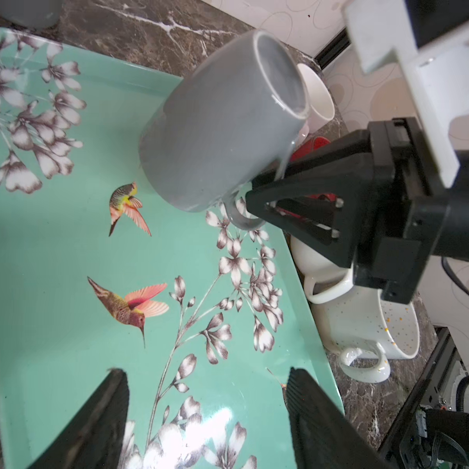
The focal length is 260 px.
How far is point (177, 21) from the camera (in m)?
0.398
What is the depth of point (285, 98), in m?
0.146
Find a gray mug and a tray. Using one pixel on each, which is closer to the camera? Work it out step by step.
Gray mug: pixel (213, 125), depth: about 15.5 cm
Tray: pixel (40, 263), depth: about 19.4 cm
Compare the depths: 15.5 < 19.4
Closer to the camera: gray mug
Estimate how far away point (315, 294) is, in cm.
35.4
